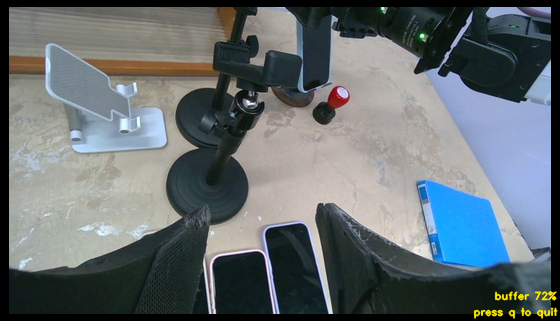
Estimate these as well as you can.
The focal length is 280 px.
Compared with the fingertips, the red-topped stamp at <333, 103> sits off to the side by ten centimetres to the right.
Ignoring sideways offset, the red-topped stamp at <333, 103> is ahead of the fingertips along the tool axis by thirty-three centimetres.
